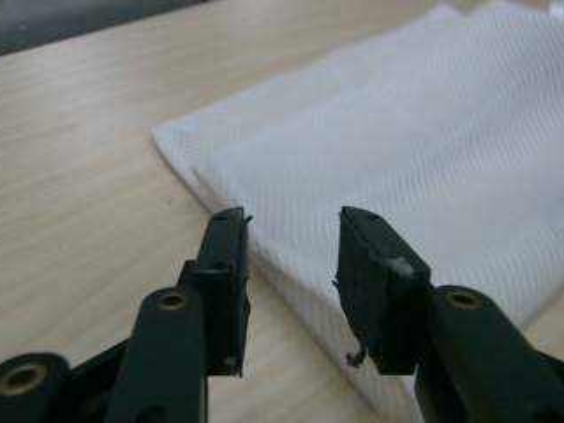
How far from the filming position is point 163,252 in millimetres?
192

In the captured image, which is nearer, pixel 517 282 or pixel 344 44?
pixel 517 282

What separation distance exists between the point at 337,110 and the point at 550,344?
0.581 ft

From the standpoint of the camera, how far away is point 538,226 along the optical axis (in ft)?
0.70

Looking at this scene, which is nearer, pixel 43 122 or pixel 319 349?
pixel 319 349

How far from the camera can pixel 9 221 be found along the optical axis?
0.20 meters

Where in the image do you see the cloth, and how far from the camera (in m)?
(434,150), 0.245 m

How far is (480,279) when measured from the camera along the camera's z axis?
190 mm

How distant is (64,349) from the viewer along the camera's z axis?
159 millimetres

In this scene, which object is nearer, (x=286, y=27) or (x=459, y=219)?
(x=459, y=219)

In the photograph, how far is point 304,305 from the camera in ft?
0.56

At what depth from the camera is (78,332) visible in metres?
0.16

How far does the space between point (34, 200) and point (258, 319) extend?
142 millimetres

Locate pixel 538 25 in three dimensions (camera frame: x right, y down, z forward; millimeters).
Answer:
(206, -150, 317)

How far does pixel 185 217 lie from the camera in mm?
206

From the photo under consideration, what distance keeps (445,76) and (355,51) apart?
71 millimetres

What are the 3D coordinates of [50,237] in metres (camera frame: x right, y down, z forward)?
(-0.121, 0.013, 0.192)

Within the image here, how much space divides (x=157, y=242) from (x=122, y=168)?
5.9cm
